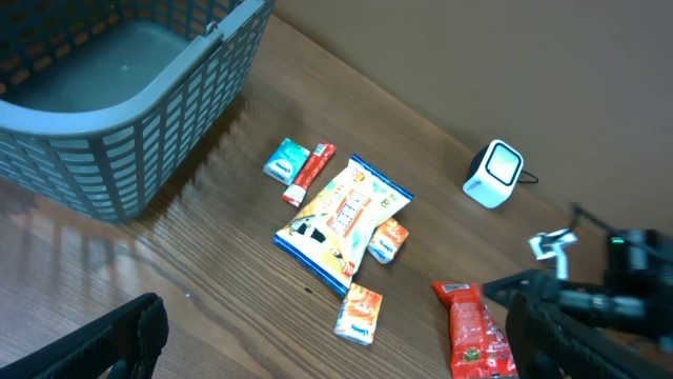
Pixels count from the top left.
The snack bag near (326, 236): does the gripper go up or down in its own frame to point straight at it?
down
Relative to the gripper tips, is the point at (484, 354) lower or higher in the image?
lower
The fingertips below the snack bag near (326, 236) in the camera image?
yes
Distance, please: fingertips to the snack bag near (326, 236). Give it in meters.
about 0.444 metres
